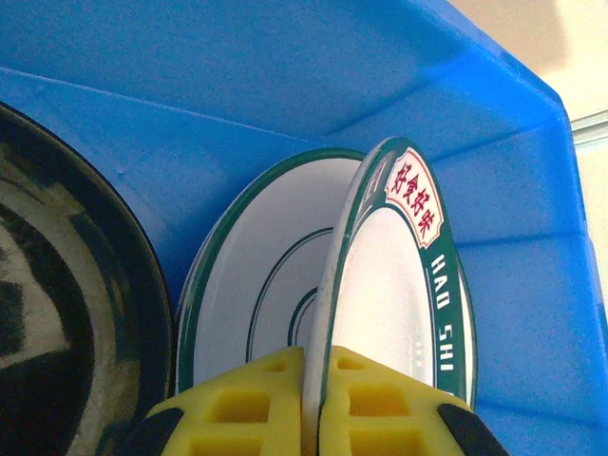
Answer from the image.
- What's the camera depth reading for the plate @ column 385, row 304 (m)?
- 0.163 m
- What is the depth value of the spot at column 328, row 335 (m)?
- 0.068 m
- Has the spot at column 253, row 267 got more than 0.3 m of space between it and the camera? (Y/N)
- N
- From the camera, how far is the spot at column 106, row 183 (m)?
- 0.111 m
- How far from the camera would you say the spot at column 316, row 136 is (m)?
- 0.189 m
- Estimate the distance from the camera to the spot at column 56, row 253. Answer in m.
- 0.101 m
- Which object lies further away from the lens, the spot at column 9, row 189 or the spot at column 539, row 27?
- The spot at column 539, row 27
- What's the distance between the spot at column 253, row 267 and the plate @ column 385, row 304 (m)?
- 0.063 m
